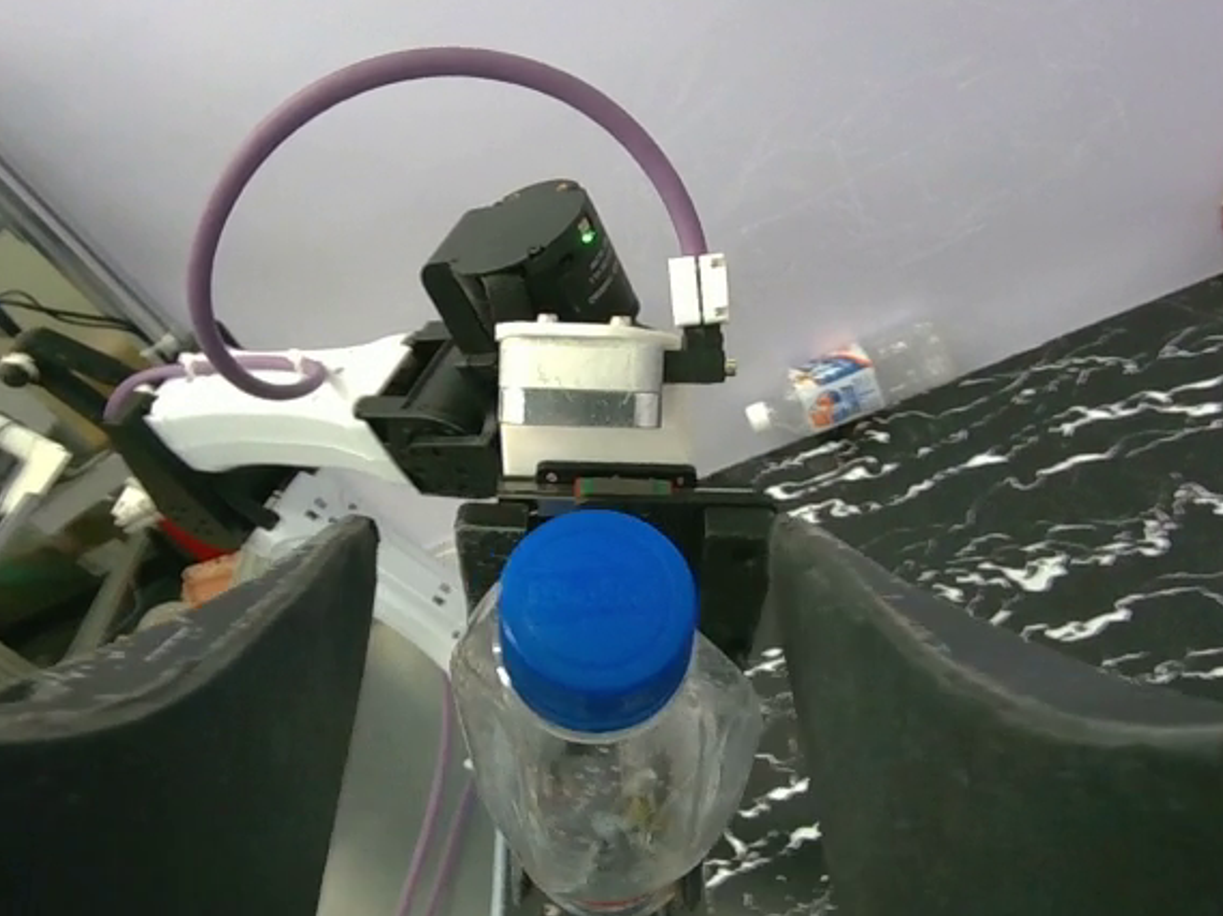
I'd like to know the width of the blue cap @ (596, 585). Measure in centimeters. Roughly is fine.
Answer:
~3 cm
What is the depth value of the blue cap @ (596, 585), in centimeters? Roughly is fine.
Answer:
~12 cm
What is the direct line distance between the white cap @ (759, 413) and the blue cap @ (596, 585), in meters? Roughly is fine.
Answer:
~0.73 m
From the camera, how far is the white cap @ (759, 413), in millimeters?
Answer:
~835 mm
